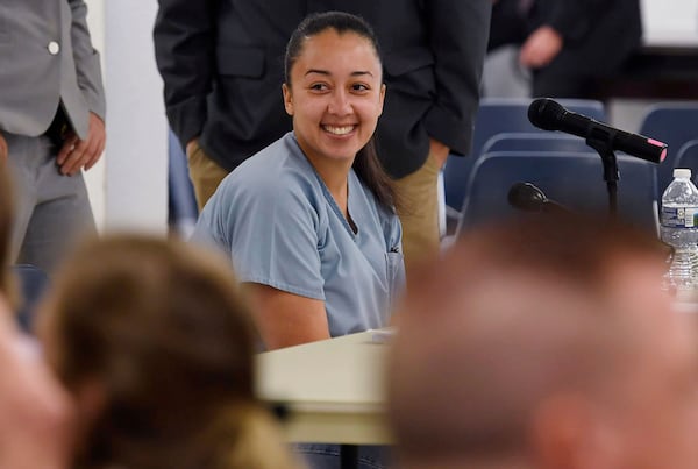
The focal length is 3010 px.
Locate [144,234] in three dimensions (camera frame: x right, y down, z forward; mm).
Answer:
(-118, 0, 1746)

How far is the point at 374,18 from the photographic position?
283 inches

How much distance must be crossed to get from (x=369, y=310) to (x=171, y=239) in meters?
4.13

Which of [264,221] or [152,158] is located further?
[152,158]

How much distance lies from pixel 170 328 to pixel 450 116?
19.4ft

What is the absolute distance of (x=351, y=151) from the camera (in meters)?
6.21

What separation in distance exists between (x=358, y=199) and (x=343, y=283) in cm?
41

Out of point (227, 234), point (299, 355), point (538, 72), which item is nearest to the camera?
point (299, 355)

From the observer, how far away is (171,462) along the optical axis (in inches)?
65.2

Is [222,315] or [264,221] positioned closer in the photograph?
[222,315]

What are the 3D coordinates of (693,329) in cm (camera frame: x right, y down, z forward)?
(19, 5, 167)

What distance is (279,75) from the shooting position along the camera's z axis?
7223mm

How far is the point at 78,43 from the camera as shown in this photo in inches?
273

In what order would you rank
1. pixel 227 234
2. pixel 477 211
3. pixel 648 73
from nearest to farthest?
1. pixel 227 234
2. pixel 477 211
3. pixel 648 73

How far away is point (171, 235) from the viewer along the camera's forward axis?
5.87 feet

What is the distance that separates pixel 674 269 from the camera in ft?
20.7

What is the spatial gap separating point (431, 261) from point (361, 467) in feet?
12.4

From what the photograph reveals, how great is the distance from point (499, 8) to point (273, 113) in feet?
28.7

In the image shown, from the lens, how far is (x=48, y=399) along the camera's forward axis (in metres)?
1.61

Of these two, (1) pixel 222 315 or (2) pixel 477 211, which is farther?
(2) pixel 477 211

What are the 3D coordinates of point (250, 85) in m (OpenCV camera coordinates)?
(-0.24, -0.36, 7.32)

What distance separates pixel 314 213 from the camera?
230 inches

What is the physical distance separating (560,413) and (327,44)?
4.76 m
